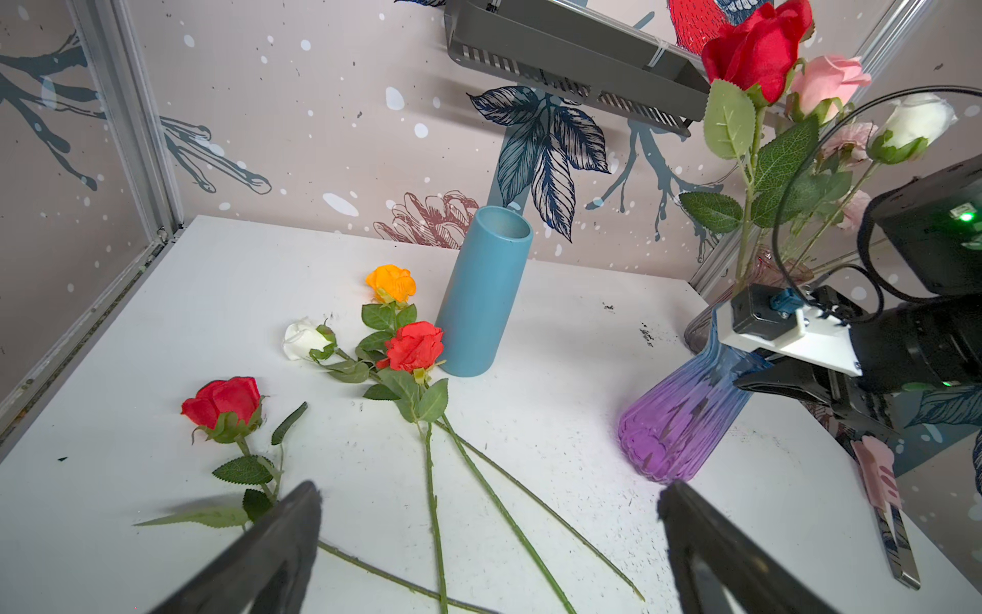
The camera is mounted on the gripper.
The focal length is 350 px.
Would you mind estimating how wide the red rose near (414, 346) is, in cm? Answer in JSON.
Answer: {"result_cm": 6.9}
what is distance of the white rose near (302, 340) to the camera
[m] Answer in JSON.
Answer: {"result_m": 0.421}
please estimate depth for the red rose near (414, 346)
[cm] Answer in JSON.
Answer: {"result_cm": 41.6}
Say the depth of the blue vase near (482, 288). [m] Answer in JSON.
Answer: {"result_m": 0.405}
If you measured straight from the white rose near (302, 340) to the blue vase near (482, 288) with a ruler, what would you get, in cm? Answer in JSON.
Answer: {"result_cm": 22.8}
